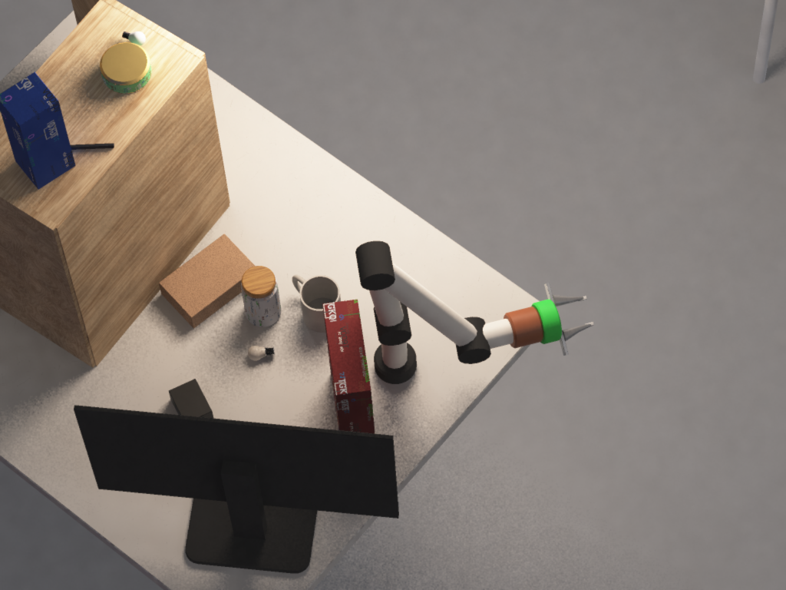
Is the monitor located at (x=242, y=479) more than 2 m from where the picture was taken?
Yes.
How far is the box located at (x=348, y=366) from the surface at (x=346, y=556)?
1.21 m.
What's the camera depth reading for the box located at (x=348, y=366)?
4.69 m.
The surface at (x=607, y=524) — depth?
5.83 m.
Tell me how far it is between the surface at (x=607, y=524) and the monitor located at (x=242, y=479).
1.42 m.
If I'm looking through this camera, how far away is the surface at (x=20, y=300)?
4.96 m.
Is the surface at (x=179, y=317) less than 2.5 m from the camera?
No.
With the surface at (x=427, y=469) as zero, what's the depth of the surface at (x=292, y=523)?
-1.06 m.
